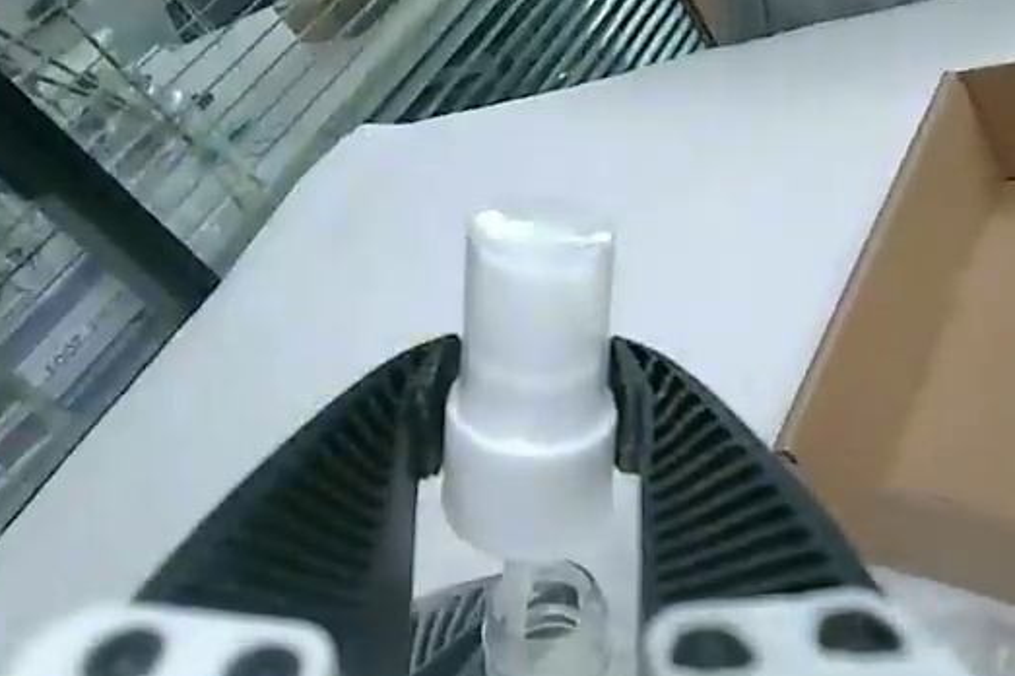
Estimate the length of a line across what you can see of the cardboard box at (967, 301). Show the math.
Actual span ≈ 16.7 cm
Endpoints: (967, 72), (967, 587)
Apparent span = 587 − 72 = 515 px
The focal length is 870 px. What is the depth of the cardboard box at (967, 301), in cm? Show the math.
Distance = focal length × actual span ÷ apparent span = 870 × 16.7 ÷ 515 = 28.2 cm
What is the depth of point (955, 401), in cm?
28.3
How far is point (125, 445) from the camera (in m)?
0.569
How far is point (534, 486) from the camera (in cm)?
11.6
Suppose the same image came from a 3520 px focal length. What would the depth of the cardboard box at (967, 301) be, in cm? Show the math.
Distance = focal length × actual span ÷ apparent span = 3520 × 16.7 ÷ 515 = 114.1 cm
